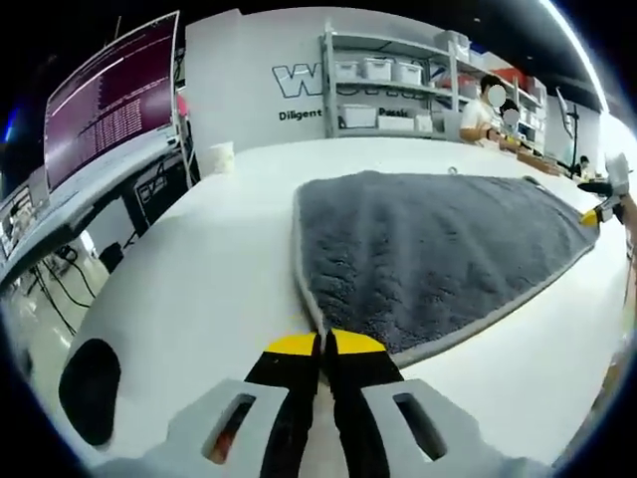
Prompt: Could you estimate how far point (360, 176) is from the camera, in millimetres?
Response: 364

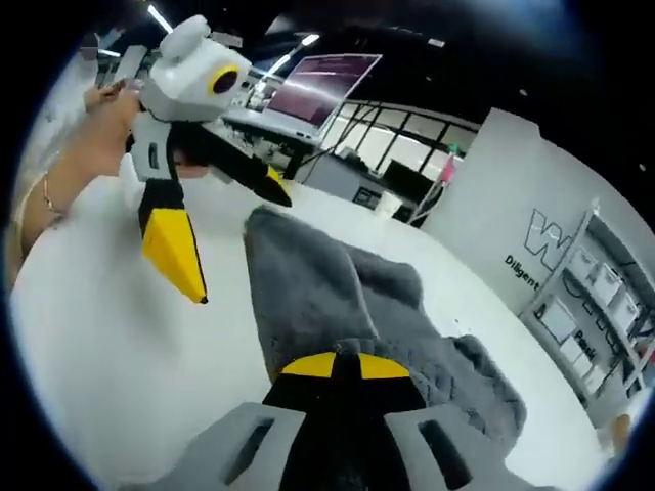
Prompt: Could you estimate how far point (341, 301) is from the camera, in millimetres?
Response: 211

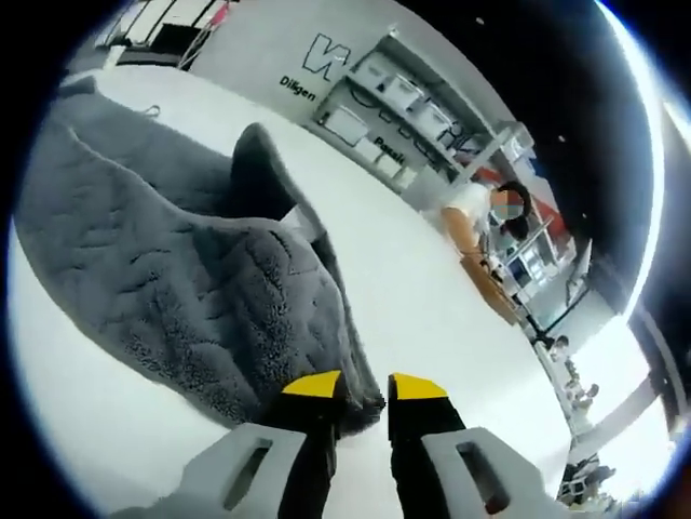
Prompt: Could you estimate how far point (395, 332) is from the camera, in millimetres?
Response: 210

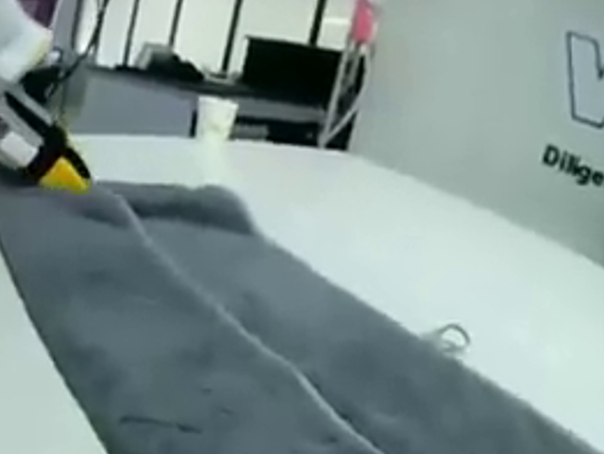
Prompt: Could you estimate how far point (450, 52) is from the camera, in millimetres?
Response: 2619

